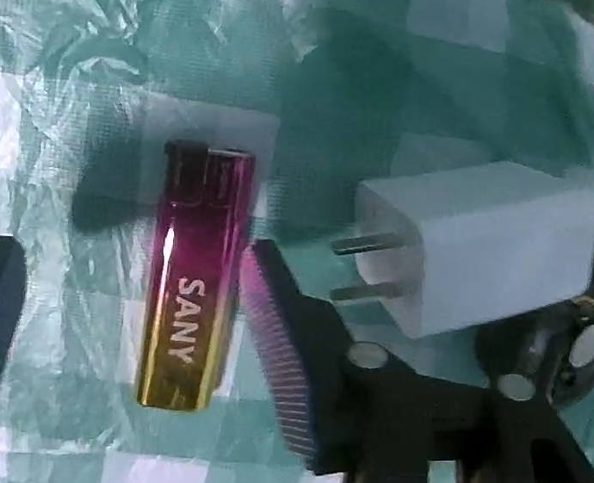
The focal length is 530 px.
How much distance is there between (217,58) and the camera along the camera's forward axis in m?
0.127

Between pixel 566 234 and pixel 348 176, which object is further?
pixel 348 176

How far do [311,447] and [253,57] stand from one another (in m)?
0.095

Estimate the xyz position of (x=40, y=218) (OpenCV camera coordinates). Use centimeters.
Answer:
(-6.9, -0.5, 13.2)

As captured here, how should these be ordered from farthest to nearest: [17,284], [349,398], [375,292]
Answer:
[375,292]
[17,284]
[349,398]

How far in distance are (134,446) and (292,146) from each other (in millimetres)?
110

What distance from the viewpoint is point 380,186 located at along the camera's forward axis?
0.140 meters

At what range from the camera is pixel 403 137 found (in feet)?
0.477

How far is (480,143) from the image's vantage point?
152 millimetres

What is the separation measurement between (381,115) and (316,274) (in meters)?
0.048

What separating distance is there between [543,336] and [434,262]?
7.4 centimetres

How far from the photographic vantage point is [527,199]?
0.376 ft

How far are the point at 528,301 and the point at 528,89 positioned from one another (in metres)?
0.069

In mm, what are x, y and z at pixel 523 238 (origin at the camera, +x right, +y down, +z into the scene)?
(51, 2, 111)

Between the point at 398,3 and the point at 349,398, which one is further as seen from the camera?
the point at 398,3

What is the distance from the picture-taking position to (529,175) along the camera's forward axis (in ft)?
0.443

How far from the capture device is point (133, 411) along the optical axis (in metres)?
0.159

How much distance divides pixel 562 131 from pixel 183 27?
12.4 cm

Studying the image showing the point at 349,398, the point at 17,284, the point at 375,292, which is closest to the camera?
the point at 349,398

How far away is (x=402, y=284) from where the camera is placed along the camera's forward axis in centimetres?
11.8

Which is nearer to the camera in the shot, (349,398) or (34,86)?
(349,398)

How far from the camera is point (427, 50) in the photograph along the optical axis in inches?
5.47

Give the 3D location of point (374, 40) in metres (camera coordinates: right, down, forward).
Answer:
(0.023, -0.051, 0.135)
